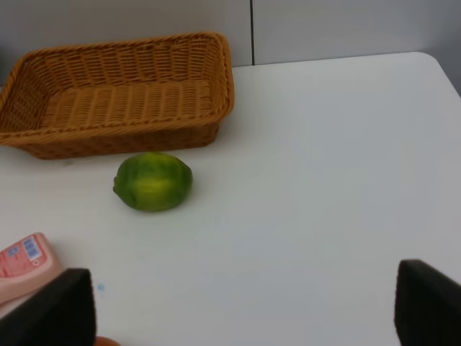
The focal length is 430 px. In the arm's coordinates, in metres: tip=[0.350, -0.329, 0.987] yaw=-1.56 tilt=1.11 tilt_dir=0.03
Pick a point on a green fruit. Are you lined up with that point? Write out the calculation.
Green fruit: at (153, 182)
Going straight down, the gripper lands: below the picture
Offset right in the picture ≈ -0.093 m
Offset up in the picture ≈ 0.239 m
Picture right, in the arm's axes = (cos(yaw), sin(yaw)) = (cos(-1.56), sin(-1.56)) = (0.011, -1.000)
Picture up, in the arm's axes = (-sin(yaw), cos(yaw)) = (1.000, 0.011)
Move = offset right × picture right + offset up × picture up = -0.093 × (0.011, -1.000) + 0.239 × (1.000, 0.011) = (0.238, 0.096) m
New position = tip + move = (0.350, -0.329) + (0.238, 0.096) = (0.588, -0.233) m
Length of the move = √(0.238² + 0.096²) = 0.257 m
Lined up (within 0.02 m)? 0.257 ≥ 0.02, so no
